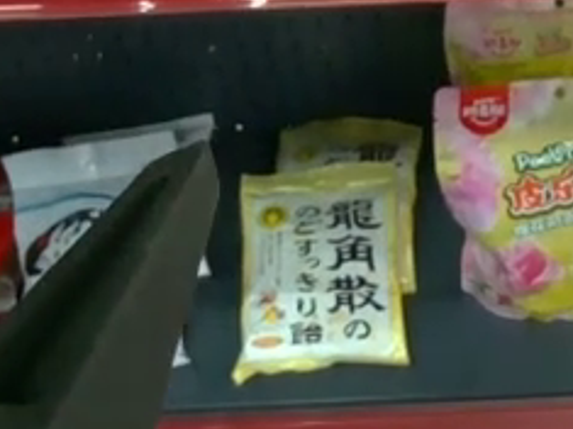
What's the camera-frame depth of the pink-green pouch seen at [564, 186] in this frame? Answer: about 20.9 in
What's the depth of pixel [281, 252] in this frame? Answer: about 26.2 in
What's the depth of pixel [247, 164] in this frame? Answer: about 30.2 in
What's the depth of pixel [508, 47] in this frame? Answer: about 22.8 in
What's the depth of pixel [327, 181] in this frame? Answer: about 27.4 in
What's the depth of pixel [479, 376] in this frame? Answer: about 23.8 in
